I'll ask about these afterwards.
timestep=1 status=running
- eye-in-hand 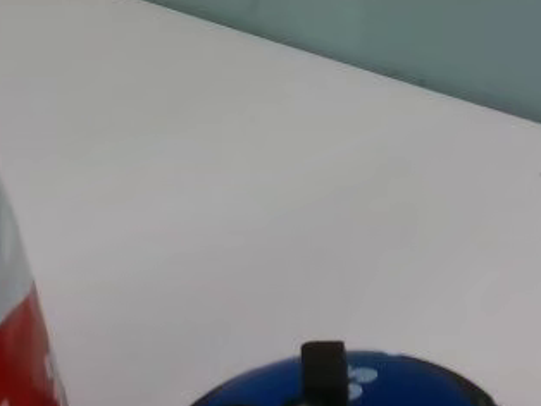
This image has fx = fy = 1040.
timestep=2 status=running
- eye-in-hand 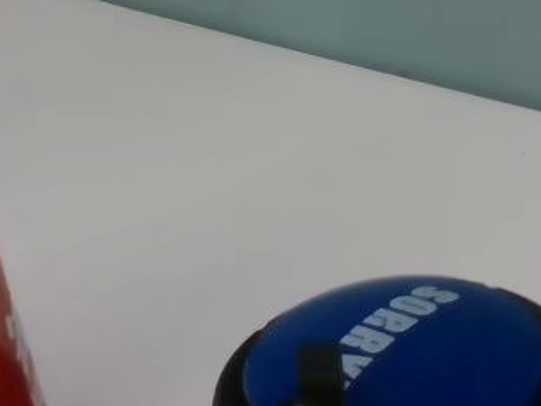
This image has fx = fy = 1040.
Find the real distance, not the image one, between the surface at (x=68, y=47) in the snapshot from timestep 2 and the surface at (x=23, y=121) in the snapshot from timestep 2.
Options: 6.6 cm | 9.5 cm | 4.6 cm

9.5 cm

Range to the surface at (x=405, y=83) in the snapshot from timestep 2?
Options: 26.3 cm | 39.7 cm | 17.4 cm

39.7 cm

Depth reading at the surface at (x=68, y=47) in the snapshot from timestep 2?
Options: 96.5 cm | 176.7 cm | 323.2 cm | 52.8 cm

52.8 cm

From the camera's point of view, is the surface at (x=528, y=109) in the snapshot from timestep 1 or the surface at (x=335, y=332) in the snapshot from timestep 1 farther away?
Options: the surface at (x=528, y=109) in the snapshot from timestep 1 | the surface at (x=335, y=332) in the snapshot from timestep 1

the surface at (x=528, y=109) in the snapshot from timestep 1

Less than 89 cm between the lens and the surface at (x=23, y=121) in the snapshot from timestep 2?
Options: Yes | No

Yes

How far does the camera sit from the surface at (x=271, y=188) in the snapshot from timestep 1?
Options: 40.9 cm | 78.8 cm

40.9 cm

